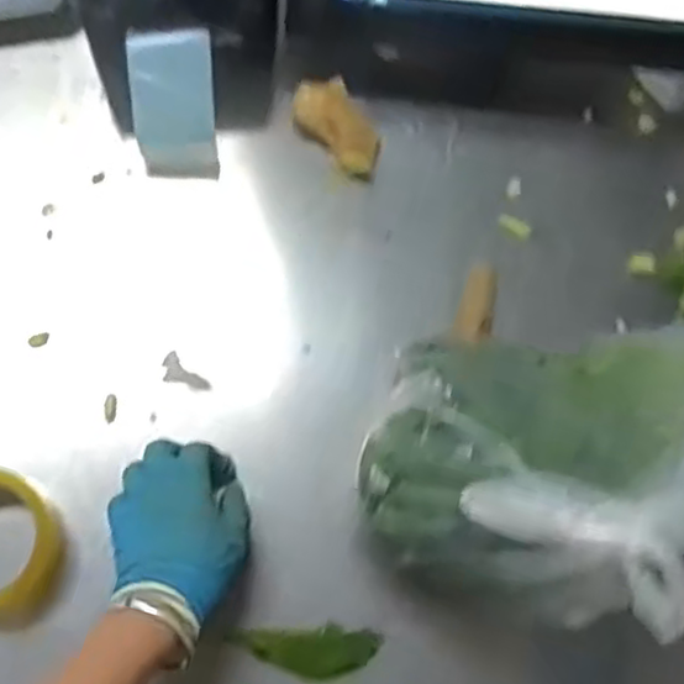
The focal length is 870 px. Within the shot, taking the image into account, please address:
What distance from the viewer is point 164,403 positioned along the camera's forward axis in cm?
66.5

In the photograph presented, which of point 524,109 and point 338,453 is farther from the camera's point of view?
point 524,109

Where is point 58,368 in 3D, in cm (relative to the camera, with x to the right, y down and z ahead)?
(-22.2, 2.1, 66.7)

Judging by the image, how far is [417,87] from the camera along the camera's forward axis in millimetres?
764

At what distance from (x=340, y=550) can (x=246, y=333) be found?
0.181m

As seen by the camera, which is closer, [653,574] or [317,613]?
[653,574]

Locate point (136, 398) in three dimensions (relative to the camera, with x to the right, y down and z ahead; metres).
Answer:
(-0.160, 0.044, 0.666)

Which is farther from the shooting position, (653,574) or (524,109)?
(524,109)

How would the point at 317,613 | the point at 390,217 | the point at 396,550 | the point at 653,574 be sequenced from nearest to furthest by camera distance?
the point at 653,574
the point at 396,550
the point at 317,613
the point at 390,217

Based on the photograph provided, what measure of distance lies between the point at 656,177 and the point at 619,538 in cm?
41.3

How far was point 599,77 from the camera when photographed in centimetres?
74.8

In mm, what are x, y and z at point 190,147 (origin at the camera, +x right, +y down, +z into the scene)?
(-122, -157, 696)

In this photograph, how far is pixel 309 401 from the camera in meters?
0.675

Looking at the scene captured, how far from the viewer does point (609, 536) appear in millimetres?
454

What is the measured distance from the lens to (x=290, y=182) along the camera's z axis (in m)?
0.723

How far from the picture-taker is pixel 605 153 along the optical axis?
30.24 inches

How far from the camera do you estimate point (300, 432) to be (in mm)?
673

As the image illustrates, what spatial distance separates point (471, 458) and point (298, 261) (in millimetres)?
246

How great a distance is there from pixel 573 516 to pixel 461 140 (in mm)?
383

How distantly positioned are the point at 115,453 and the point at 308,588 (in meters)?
0.178

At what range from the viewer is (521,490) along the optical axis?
49.1 cm

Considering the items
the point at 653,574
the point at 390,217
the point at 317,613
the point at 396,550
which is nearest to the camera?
the point at 653,574

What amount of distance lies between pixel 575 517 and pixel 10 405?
0.423 metres
